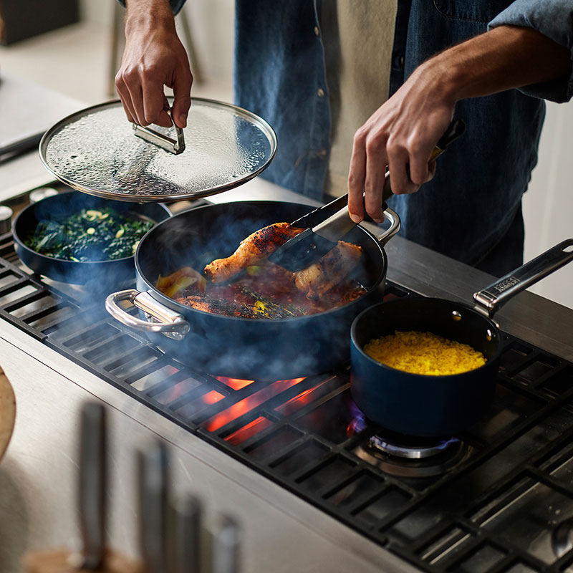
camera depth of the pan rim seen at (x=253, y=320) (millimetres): 1277
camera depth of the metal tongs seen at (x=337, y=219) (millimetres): 1369
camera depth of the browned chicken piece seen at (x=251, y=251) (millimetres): 1428
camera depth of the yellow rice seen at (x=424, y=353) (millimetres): 1291
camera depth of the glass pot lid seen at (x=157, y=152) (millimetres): 1480
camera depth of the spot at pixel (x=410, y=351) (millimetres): 1295
